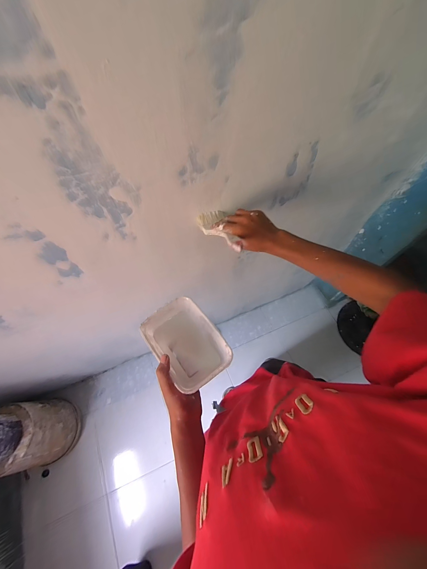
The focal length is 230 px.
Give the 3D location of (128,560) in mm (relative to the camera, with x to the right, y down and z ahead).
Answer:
(-393, 1271, 1052)

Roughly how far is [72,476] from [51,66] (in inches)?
64.85

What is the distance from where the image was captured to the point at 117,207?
45.6 centimetres

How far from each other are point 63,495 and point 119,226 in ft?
4.84

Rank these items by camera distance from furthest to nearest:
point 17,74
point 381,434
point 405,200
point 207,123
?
1. point 405,200
2. point 207,123
3. point 17,74
4. point 381,434

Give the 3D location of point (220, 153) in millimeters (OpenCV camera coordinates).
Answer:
(13, -257, 446)

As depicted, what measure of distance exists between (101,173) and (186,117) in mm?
168

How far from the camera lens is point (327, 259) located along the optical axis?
0.42 metres

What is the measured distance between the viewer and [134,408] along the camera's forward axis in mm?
1326

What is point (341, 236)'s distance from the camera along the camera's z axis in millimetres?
1092

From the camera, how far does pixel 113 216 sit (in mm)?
468

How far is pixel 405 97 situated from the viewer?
54.4 cm

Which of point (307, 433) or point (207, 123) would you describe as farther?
point (207, 123)

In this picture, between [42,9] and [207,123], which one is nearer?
[42,9]

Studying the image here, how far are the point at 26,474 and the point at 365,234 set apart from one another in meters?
1.98

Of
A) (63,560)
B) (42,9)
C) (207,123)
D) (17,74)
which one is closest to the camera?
(42,9)

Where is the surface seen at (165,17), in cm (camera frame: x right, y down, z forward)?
(-5.5, -30.7, 26.2)

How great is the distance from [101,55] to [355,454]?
1.586 ft

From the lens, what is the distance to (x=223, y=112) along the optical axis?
0.39 metres

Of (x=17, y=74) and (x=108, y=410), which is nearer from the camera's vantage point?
(x=17, y=74)

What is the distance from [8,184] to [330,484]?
544 millimetres

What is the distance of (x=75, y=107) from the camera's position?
11.86 inches

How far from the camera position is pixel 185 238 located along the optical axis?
65.2 cm
